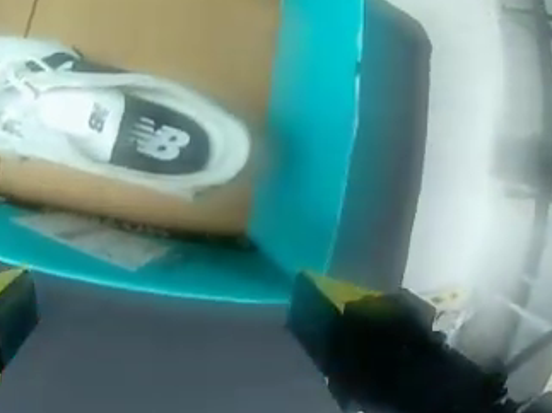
<question>What's the distance from my viewpoint to the point at x=320, y=398?</question>
<answer>approximately 485 mm</answer>
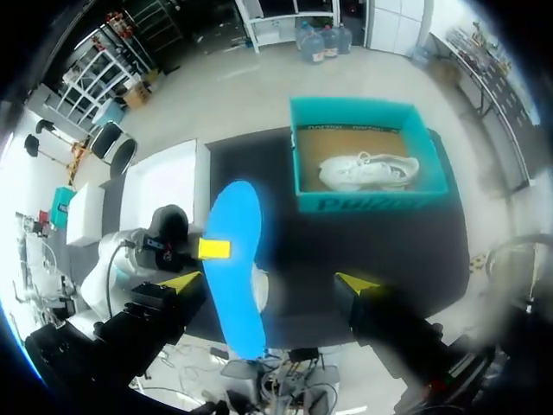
<question>What's the distance from my viewpoint to the insole @ x=235, y=260?</question>
<answer>approximately 219 mm</answer>
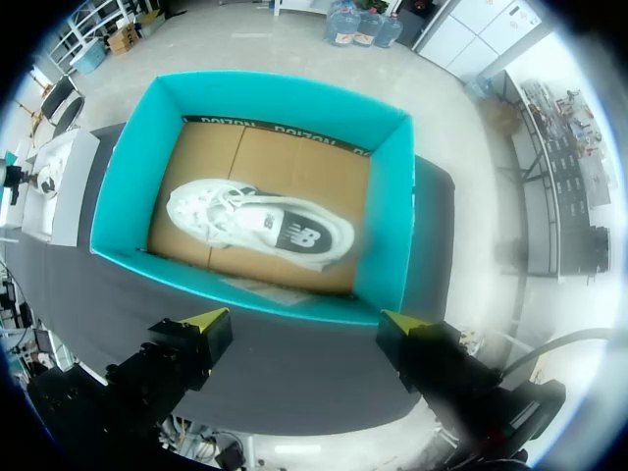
<question>What's the distance from my viewpoint to the teal shoebox @ x=388, y=226?</question>
<answer>approximately 277 mm</answer>
